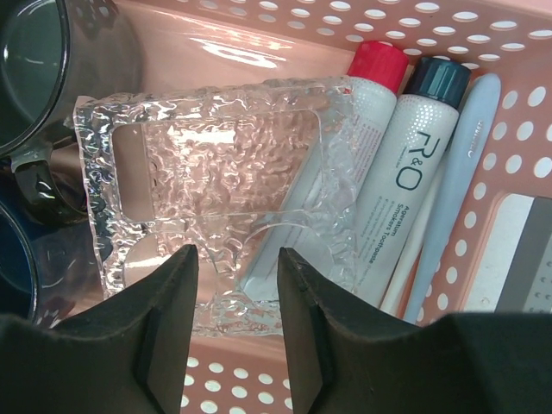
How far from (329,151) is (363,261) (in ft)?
0.32

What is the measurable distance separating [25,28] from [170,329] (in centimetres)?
19.7

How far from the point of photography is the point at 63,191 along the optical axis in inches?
5.76

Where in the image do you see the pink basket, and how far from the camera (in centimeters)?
(537, 129), 16.6 centimeters

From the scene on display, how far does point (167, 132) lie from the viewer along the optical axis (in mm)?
127

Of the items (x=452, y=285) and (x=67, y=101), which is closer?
(x=67, y=101)

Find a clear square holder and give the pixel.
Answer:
(209,164)

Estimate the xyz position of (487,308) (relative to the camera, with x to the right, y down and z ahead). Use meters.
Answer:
(0.092, 0.044, 0.170)

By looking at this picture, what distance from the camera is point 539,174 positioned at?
0.16 meters

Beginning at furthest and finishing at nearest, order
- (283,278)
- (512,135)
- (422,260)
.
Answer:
(422,260) > (512,135) > (283,278)

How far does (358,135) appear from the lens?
187 mm

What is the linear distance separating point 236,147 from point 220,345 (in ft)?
0.50

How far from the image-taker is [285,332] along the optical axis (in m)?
0.12

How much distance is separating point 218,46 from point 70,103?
0.329ft

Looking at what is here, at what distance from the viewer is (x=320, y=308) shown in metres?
0.08

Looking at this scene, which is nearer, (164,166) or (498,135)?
(164,166)

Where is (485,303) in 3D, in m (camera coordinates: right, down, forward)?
(0.092, 0.042, 0.172)

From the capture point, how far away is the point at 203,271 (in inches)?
5.58

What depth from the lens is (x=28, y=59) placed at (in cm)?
19.2

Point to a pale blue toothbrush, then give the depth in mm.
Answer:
[454,180], 196 mm
